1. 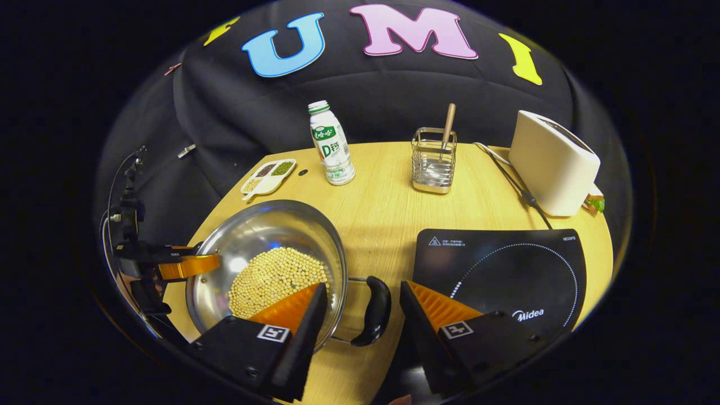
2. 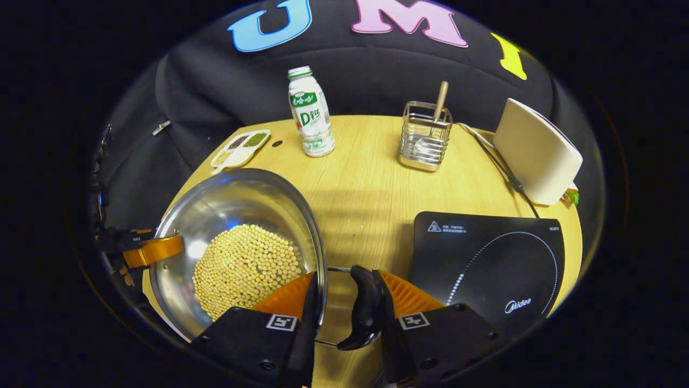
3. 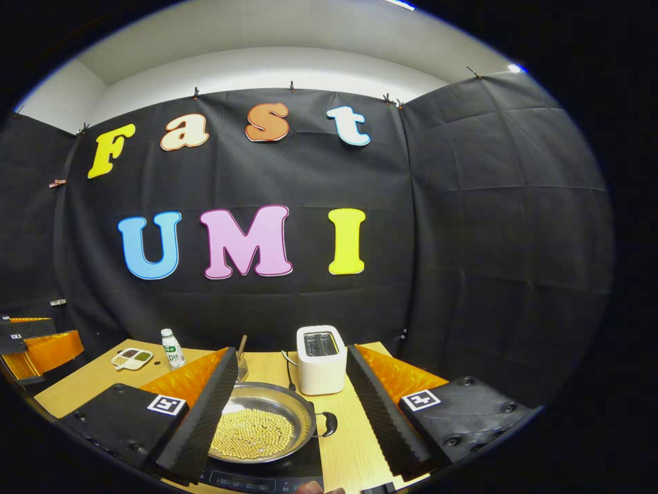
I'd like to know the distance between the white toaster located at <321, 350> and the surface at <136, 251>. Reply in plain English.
roughly 35.8 inches
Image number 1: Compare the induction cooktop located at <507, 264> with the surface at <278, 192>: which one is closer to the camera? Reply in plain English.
The induction cooktop located at <507, 264>, by the look of it.
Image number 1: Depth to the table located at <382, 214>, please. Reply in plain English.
Maybe 12.4 inches.
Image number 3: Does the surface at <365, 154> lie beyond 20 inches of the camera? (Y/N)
Y
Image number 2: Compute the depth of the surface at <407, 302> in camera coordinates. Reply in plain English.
Somewhere near 3.3 inches.
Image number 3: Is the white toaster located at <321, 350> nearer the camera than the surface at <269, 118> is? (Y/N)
Y
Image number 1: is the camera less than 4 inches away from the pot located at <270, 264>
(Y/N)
N
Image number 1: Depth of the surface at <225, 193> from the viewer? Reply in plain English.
29.6 inches.
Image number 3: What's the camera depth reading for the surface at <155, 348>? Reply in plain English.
The depth is 25.2 inches.
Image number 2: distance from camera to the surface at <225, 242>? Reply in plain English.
It's 8.2 inches away.
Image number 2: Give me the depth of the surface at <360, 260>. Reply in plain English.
Depth: 7.8 inches.
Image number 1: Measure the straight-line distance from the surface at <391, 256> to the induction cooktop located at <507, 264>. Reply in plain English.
About 6.3 inches.
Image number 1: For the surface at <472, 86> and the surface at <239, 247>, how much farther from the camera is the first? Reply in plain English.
Around 5.2 inches, I think.
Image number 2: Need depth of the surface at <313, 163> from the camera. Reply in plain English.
Estimated at 13.1 inches.
